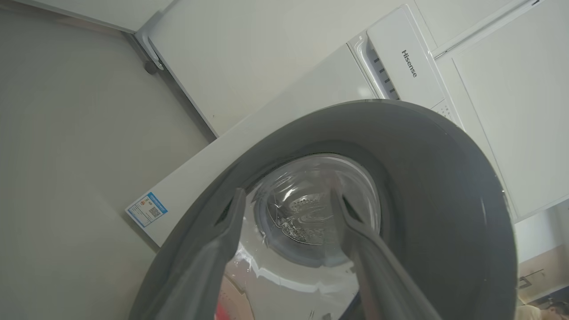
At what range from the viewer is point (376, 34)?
351mm

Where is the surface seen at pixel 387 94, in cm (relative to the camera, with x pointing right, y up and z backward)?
(18.3, 10.5, -38.4)

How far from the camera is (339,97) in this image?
387mm

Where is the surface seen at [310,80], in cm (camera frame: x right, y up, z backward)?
(4.6, 12.5, -37.6)

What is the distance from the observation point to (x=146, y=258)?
0.511m

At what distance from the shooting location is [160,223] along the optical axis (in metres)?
0.496

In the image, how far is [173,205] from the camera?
1.552 ft

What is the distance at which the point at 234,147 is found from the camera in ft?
1.338

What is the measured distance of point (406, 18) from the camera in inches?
13.48

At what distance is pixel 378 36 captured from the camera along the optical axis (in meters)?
0.352

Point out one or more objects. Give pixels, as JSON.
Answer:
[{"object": "small blue sticker", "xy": [146, 210]}]
